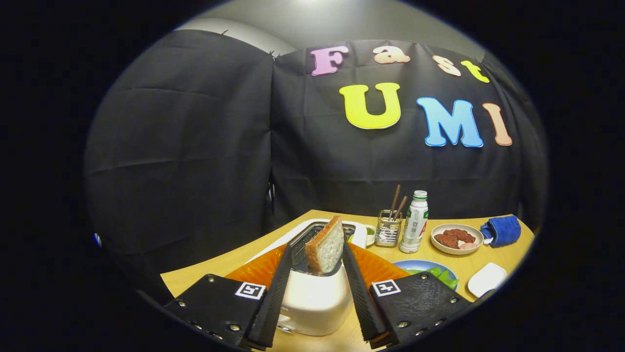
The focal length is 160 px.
Which is more close to camera, the spot at (387, 155) or the blue plate @ (415, 265)? Use a full sentence. Answer: When the spot at (387, 155) and the blue plate @ (415, 265) are compared by distance to the camera, the closer is the blue plate @ (415, 265).
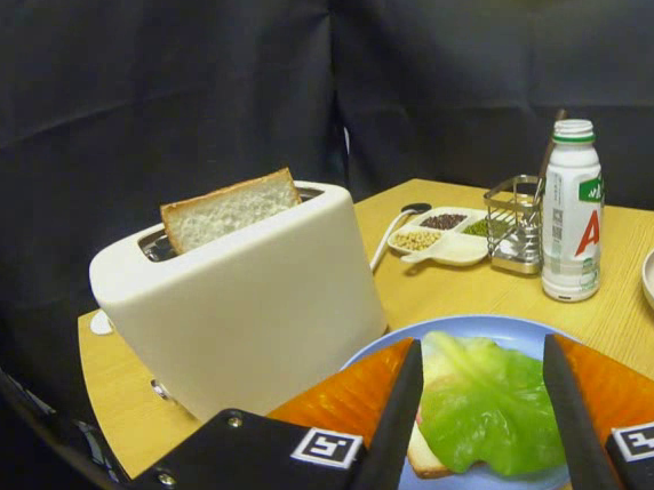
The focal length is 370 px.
Which is more close to camera, the tall white plastic bottle @ (572, 215) or the spot at (168, 191)? Use a full sentence. Answer: When the tall white plastic bottle @ (572, 215) and the spot at (168, 191) are compared by distance to the camera, the closer is the tall white plastic bottle @ (572, 215).
